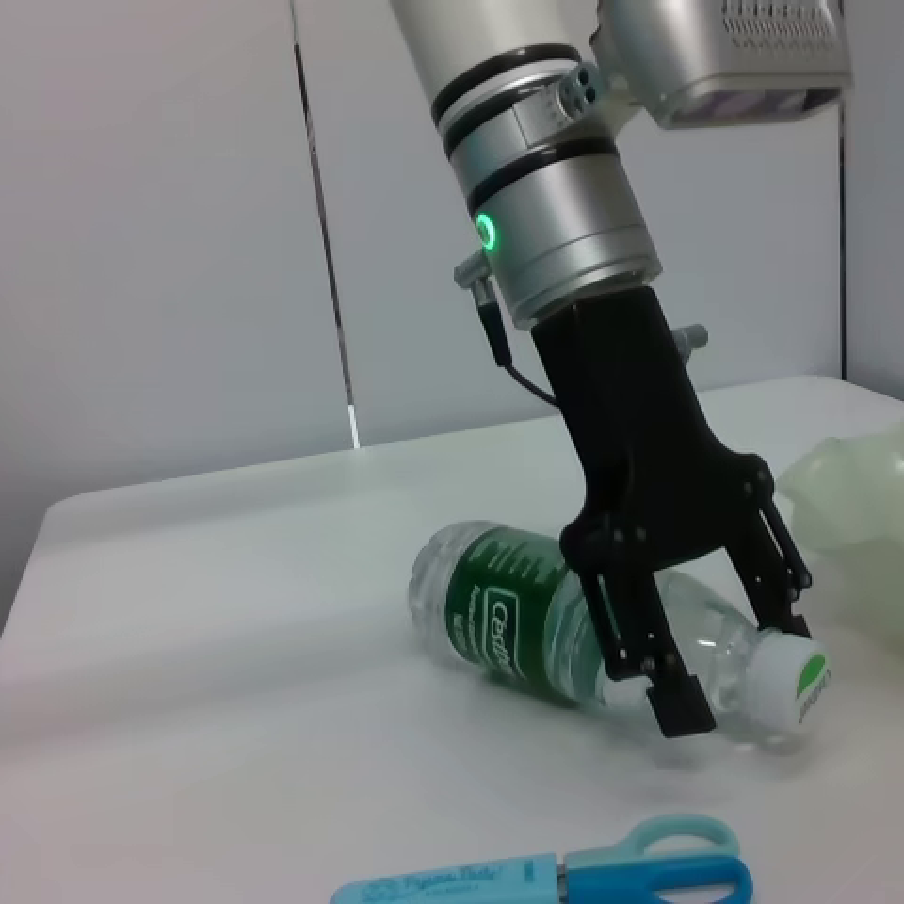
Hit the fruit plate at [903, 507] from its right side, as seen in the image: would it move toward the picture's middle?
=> yes
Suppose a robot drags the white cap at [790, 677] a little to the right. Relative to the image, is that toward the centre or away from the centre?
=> away from the centre
